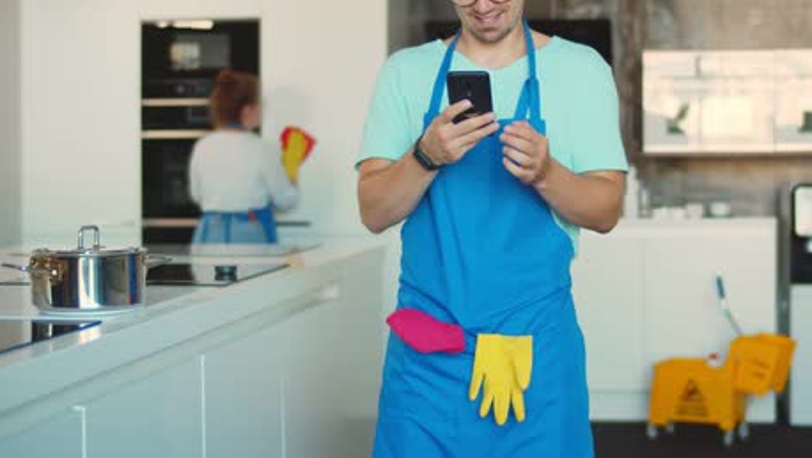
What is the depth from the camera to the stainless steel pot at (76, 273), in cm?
197.9
